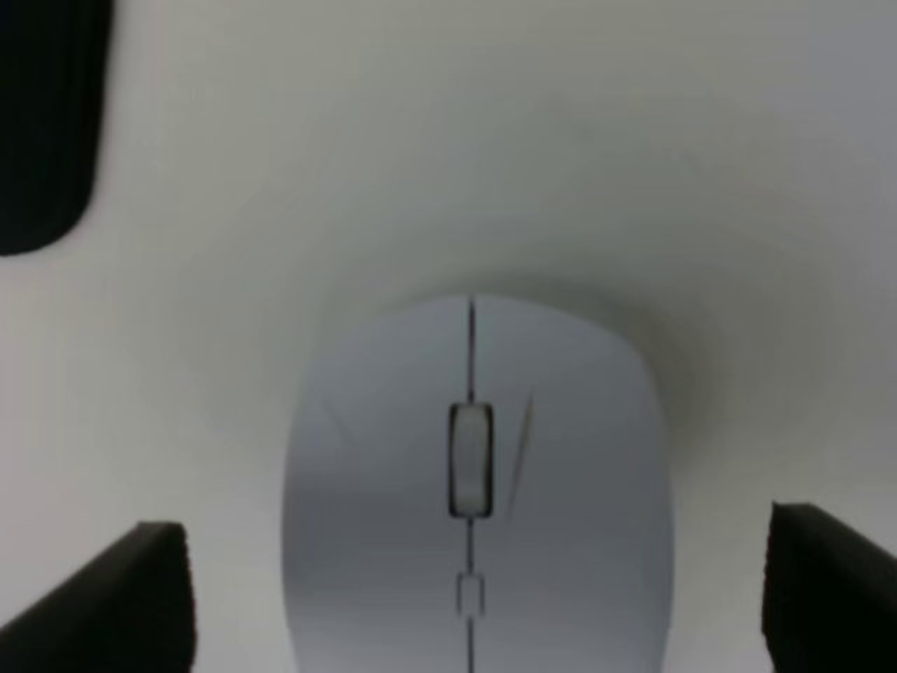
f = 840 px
**How far must the end effector move forward until its tips are level with the mouse?**
~1.0 cm

